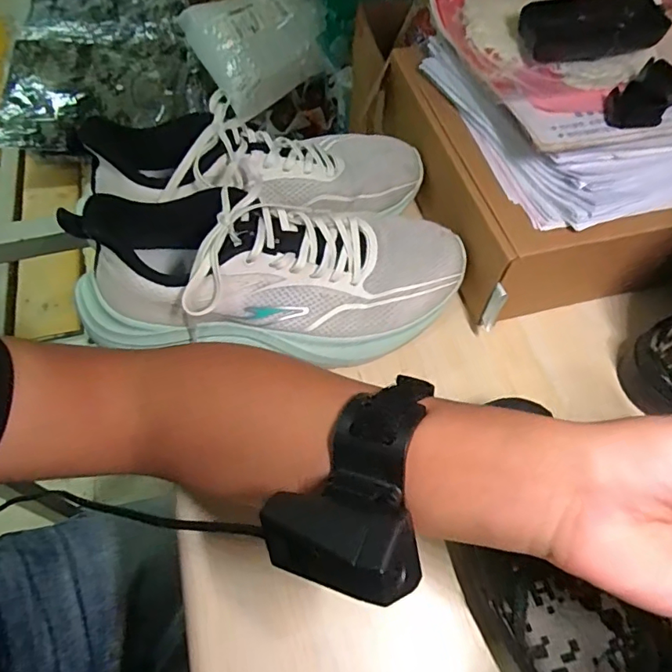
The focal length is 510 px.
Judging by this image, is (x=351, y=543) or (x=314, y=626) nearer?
(x=351, y=543)

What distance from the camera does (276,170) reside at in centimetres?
39.3

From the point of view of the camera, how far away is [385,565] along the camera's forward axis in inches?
7.37

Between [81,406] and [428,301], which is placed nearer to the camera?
[81,406]

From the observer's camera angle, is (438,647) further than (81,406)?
Yes

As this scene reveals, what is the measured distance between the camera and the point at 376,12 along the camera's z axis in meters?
0.819

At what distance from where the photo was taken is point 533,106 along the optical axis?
374mm

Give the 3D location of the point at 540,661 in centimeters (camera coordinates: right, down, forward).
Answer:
(10.5, 16.7, 26.0)

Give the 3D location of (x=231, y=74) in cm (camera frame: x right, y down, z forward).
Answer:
(-19.3, -48.3, 93.3)

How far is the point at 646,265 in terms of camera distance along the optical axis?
407mm

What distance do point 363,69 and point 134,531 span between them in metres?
0.821

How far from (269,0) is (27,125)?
49.7 cm

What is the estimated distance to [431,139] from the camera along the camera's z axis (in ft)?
1.582

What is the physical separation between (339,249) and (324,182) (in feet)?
0.234

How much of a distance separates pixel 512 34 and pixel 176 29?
881mm

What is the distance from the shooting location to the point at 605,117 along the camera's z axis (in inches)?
14.65

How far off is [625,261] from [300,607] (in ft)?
1.122

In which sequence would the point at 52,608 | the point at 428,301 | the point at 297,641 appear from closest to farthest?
the point at 297,641
the point at 428,301
the point at 52,608

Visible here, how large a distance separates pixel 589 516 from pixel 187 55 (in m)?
1.124

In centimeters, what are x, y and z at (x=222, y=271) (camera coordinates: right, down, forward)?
(-7.2, -4.1, 32.1)

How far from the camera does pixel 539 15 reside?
39.8cm

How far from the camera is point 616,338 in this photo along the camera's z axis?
1.371ft

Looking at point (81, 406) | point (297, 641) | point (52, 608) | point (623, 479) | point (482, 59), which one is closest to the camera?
point (623, 479)
